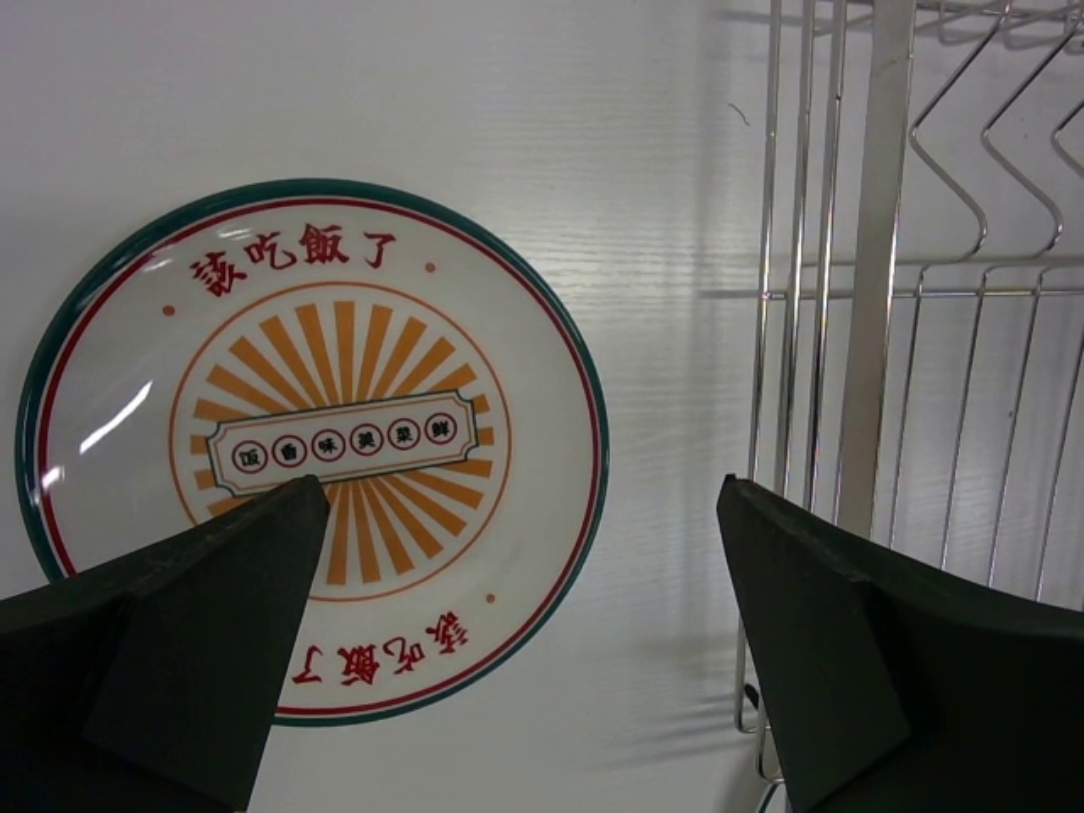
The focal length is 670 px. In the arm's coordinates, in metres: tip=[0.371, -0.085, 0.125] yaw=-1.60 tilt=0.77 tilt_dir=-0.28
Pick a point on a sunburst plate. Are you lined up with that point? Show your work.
Sunburst plate: at (322, 444)
Going straight down, the gripper lands at: (463, 417)
Gap right in the image ≈ -0.053 m
Gap up in the image ≈ -0.008 m
Image right, in the arm's axes = (cos(yaw), sin(yaw)) = (cos(-1.60), sin(-1.60)) = (-0.029, -1.000)
Image up, in the arm's axes = (-sin(yaw), cos(yaw)) = (1.000, -0.029)
Move = gap right × image right + gap up × image up = -0.053 × (-0.029, -1.000) + (-0.008) × (1.000, -0.029) = (-0.006, 0.053) m
New position = tip + move = (0.371, -0.085) + (-0.006, 0.053) = (0.365, -0.032) m
Length of the move = √((-0.006)² + 0.053²) = 0.053 m
Lined up (within 0.02 m)? 0.053 ≥ 0.02, so no
